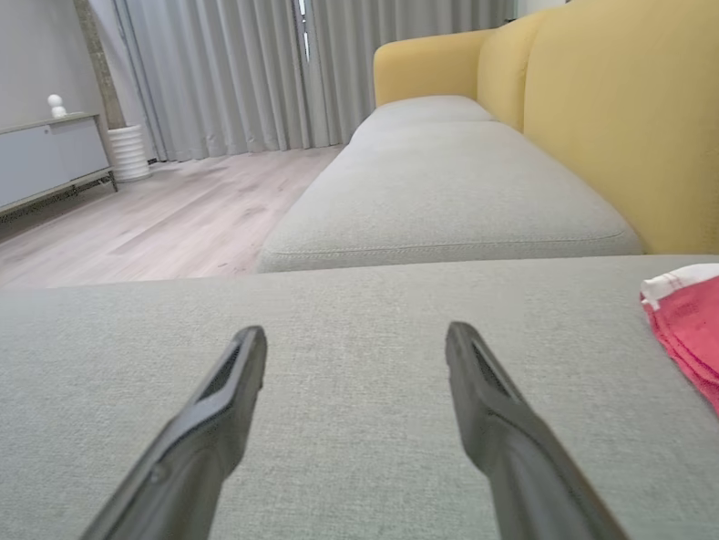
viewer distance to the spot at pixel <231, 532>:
19.5 cm.
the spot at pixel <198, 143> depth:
387.7 cm.
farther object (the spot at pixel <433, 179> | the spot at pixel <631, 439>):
The spot at pixel <433, 179>.
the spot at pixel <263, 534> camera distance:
19.3 cm.
